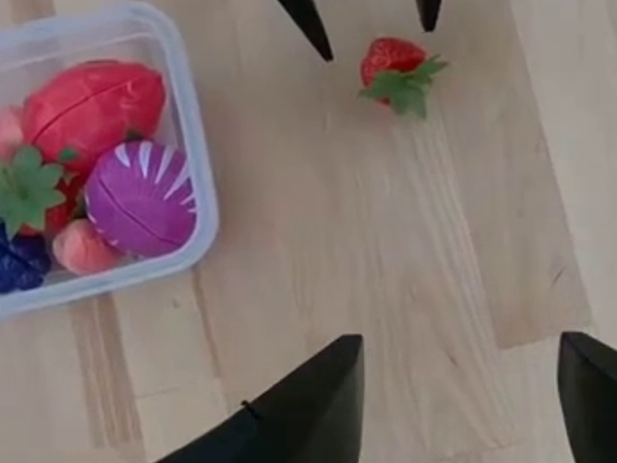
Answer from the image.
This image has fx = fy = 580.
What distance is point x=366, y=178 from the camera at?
approx. 293 millimetres
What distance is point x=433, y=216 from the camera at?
approx. 283 millimetres
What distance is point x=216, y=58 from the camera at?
approx. 316 millimetres
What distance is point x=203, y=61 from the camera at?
approx. 318 millimetres
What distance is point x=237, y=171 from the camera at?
approx. 308 millimetres
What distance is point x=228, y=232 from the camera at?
approx. 306 millimetres
